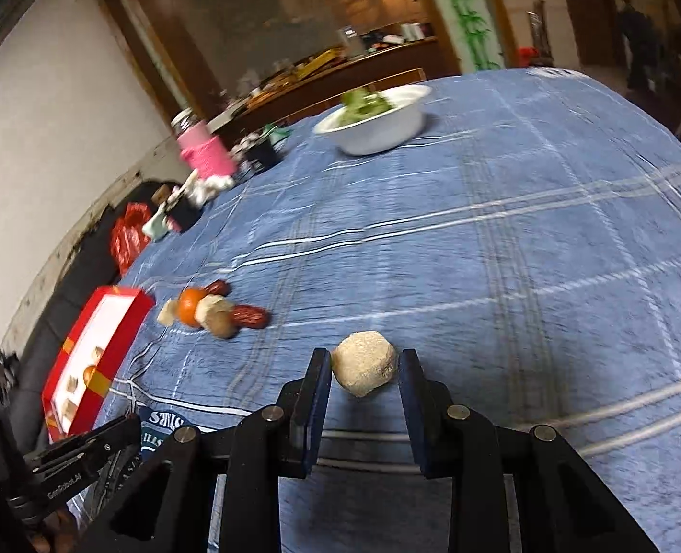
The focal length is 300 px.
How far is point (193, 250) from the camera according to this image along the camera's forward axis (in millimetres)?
379

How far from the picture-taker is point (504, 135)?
250mm

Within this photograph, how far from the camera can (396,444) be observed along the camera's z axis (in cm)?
11.3

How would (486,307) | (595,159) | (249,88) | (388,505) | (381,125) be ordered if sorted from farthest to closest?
1. (249,88)
2. (381,125)
3. (595,159)
4. (486,307)
5. (388,505)

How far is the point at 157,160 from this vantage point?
1.525 m

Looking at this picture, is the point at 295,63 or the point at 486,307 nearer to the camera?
the point at 486,307

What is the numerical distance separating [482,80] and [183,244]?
584 millimetres

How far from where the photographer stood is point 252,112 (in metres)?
1.178

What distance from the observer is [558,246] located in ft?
0.463

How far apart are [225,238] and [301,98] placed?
3.351 ft

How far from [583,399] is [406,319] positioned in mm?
103

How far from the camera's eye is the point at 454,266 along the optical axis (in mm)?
169

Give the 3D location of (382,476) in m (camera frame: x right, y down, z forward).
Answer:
(0.017, 0.086, 0.105)

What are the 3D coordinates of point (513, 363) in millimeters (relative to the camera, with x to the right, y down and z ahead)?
(78, 40, 114)

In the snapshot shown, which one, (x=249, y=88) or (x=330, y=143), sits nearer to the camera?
(x=330, y=143)

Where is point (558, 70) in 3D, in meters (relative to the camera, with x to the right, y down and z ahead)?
(0.391, -0.389, 0.329)

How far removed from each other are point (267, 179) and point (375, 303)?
1.089 ft

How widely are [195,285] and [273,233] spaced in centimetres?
10.8

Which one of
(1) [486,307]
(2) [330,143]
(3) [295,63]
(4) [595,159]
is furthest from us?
(3) [295,63]

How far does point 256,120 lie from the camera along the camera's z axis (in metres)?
1.207

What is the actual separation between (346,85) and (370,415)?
1203 millimetres

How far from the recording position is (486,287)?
0.149m
